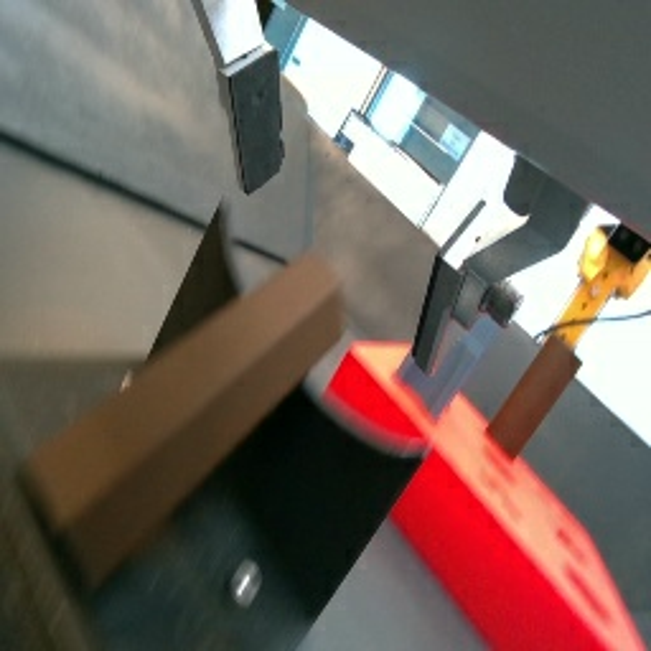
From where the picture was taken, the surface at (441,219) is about 2087 mm away.
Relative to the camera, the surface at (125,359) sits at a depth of 180 mm.
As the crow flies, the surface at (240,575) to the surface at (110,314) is 132 mm.
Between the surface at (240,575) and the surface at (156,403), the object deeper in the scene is the surface at (240,575).
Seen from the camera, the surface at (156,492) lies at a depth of 103 mm.
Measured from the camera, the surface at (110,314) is 210 mm away.
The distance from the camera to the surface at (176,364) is 113 mm.
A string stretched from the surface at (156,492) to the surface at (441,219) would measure 2149 mm.
